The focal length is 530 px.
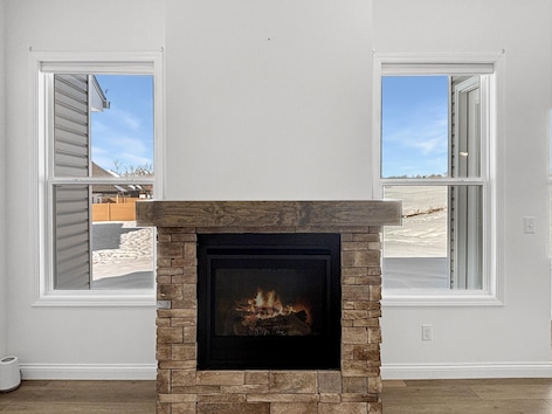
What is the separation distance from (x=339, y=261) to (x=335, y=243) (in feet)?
0.35

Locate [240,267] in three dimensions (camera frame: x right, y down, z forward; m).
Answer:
(-0.21, 0.36, 3.16)

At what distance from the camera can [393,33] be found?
12.4 feet

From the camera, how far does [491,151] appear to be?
388cm

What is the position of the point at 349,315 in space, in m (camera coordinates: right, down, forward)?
(0.42, 0.62, 3.05)

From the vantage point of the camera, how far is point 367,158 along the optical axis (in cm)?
318

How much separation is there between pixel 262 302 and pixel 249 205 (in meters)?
0.63

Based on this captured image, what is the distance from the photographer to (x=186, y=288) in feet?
10.0

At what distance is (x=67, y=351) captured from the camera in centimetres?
369

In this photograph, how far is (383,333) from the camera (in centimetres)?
379

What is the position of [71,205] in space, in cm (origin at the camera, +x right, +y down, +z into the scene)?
(-149, -1, 387)

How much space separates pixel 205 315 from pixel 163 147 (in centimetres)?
126

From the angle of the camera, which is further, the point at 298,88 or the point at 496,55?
the point at 496,55

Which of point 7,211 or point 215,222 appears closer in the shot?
point 215,222

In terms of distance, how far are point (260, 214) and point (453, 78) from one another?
6.65 feet

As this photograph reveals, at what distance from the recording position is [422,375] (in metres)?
3.75

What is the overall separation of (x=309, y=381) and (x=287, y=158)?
1307mm

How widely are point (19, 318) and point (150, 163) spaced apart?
1.42 meters

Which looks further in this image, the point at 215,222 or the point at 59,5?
the point at 59,5

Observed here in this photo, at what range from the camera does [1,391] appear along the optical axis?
3.43m

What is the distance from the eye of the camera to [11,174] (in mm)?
3660
